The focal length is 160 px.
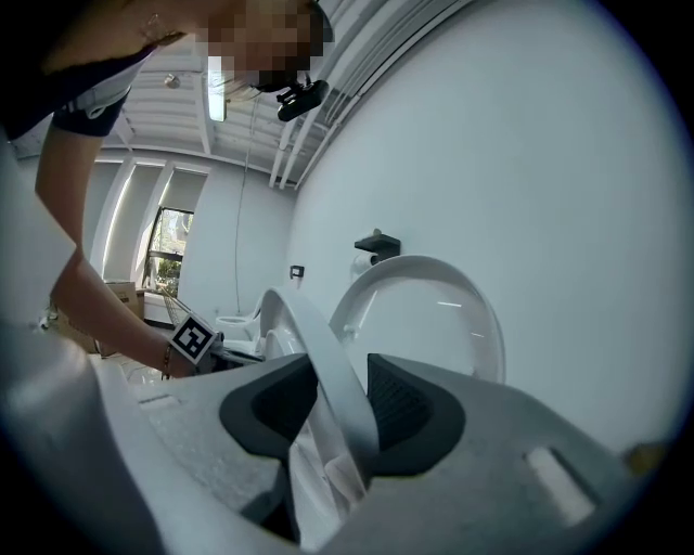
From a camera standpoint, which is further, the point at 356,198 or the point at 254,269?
the point at 254,269

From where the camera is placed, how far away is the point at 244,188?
2220 mm

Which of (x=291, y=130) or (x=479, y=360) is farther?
(x=291, y=130)

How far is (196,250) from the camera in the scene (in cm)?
188.5

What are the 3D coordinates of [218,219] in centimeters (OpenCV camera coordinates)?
(-188.7, -82.4, 204.0)

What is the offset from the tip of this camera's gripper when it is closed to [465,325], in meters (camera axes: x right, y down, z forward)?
(0.170, 0.016, 0.082)

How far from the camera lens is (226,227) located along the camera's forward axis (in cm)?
209.5

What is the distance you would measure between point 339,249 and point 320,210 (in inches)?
24.56

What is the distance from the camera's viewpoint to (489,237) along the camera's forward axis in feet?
1.04

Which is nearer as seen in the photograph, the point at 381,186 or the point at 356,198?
the point at 381,186

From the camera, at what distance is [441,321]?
221 mm

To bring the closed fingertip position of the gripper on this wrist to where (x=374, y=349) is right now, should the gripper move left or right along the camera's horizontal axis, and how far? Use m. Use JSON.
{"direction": "right", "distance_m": 0.064}

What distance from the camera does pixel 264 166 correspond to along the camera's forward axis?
84.63 inches

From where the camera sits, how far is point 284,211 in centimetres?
251.4

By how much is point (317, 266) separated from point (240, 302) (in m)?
1.67

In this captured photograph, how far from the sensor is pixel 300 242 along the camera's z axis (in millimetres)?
1769

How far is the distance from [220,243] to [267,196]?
1037 millimetres

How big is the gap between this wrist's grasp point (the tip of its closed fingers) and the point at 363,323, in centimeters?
25.2

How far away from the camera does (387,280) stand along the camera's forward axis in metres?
0.34

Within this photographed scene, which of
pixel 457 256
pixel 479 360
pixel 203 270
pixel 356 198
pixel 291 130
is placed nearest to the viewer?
pixel 479 360

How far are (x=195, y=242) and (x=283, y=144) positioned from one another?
5.939ft

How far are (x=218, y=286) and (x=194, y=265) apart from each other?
47.9cm

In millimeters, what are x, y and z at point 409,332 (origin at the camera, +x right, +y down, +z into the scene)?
(108, 97, 258)

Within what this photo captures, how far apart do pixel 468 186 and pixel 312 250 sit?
1.19 m

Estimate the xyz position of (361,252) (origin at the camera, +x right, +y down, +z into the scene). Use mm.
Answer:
(79, -108, 775)

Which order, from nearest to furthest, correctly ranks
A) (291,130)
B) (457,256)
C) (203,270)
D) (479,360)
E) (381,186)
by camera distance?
(479,360)
(457,256)
(381,186)
(291,130)
(203,270)

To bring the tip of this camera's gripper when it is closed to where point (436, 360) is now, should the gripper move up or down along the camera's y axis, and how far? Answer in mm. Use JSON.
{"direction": "down", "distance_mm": 71}
